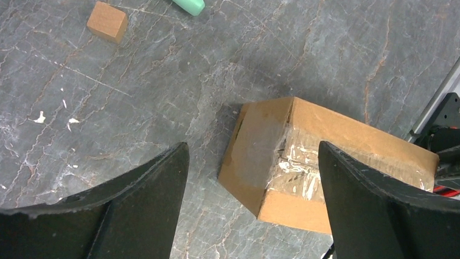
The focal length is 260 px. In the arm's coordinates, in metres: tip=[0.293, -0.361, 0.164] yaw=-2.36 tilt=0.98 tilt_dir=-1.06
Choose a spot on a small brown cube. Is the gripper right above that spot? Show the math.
Small brown cube: pixel (107, 23)
Going straight down, the gripper lands at: (203, 139)
Error right in the picture ~ -0.091 m
Error up in the picture ~ 0.106 m
Picture right, in the arm's axes = (cos(yaw), sin(yaw)) = (cos(-2.36), sin(-2.36)) = (-0.710, -0.704)
Picture up, in the arm's axes = (-sin(yaw), cos(yaw)) = (0.704, -0.710)
Move = error right * picture right + error up * picture up = -0.091 * (-0.710, -0.704) + 0.106 * (0.704, -0.710) = (0.139, -0.011) m
Goal = tip + move = (0.293, -0.361) + (0.139, -0.011) = (0.432, -0.372) m
Distance to move = sqrt(0.139**2 + (-0.011)**2) = 0.139 m
Lined up (within 0.02 m)? 0.139 >= 0.02, so no
